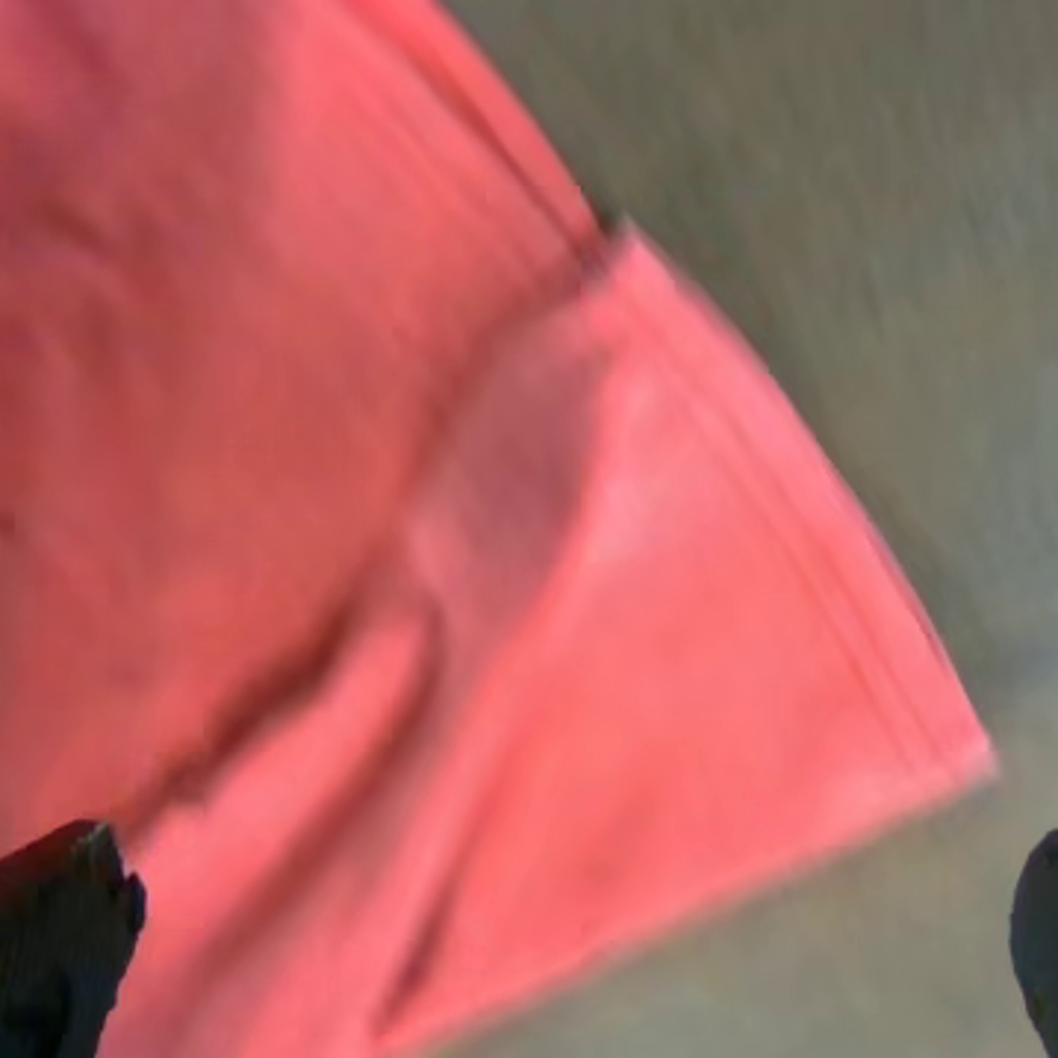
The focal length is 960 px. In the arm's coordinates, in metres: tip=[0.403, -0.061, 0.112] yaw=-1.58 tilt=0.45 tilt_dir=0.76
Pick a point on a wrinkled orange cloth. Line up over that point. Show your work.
Wrinkled orange cloth: at (243, 508)
Where the gripper would land: (747, 636)
Gap right in the picture ~ -0.123 m
Gap up in the picture ~ 0.023 m
Picture right, in the arm's axes = (cos(yaw), sin(yaw)) = (cos(-1.58), sin(-1.58)) = (-0.009, -1.000)
Picture up, in the arm's axes = (-sin(yaw), cos(yaw)) = (1.000, -0.009)
Move = gap right * picture right + gap up * picture up = -0.123 * (-0.009, -1.000) + 0.023 * (1.000, -0.009) = (0.024, 0.123) m
Target = tip + move = (0.403, -0.061) + (0.024, 0.123) = (0.427, 0.062) m
Length of the move = sqrt(0.024**2 + 0.123**2) = 0.125 m
Lined up before moving (within 0.02 m)? 0.125 >= 0.02, so no
